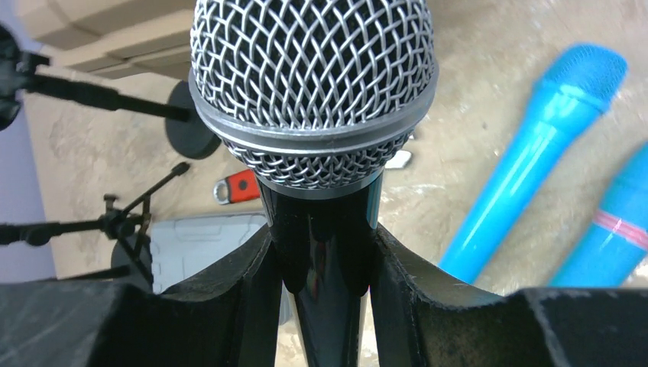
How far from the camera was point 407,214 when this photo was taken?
1.018ft

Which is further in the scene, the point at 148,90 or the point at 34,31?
the point at 148,90

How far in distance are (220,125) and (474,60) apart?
0.274m

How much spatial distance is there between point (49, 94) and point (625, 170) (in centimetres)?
46.3

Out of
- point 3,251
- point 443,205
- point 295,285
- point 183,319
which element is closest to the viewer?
point 183,319

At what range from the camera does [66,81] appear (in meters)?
0.304

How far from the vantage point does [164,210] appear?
47.9 centimetres

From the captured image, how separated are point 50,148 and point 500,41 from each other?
0.795 meters

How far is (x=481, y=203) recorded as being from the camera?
0.254 meters

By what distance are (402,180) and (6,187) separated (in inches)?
32.31

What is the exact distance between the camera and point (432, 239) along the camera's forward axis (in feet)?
0.982

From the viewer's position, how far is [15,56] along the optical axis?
0.924ft

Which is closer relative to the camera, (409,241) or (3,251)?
(409,241)

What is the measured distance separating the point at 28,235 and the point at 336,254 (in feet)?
1.328

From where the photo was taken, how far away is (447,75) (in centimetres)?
29.2

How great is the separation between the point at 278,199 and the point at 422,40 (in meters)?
0.052

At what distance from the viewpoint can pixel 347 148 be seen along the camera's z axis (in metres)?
0.069

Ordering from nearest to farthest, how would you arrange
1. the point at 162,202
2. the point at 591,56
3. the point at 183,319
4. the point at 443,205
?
1. the point at 183,319
2. the point at 591,56
3. the point at 443,205
4. the point at 162,202

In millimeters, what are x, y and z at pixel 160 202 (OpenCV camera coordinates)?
(-250, 21, 484)

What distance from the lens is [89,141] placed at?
579 mm

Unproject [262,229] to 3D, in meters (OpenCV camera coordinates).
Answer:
(-0.026, 0.016, 0.125)

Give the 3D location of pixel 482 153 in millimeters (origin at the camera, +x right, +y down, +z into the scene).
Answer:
(129, -29, 279)

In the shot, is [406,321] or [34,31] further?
[34,31]
